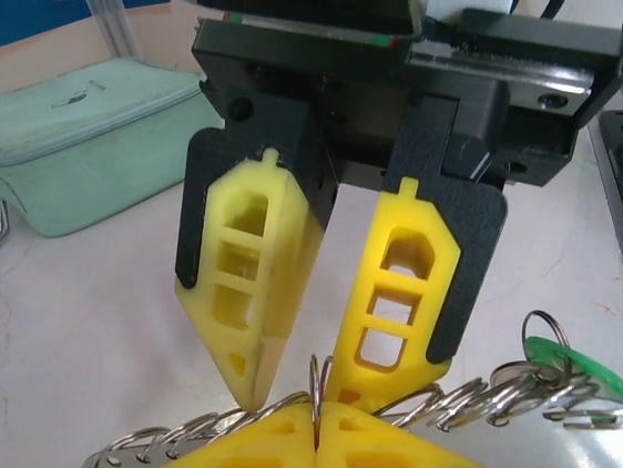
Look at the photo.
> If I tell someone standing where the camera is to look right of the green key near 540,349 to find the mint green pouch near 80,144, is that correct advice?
no
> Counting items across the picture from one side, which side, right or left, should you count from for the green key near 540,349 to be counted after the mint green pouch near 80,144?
left
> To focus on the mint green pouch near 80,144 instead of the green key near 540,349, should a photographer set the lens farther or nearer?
farther
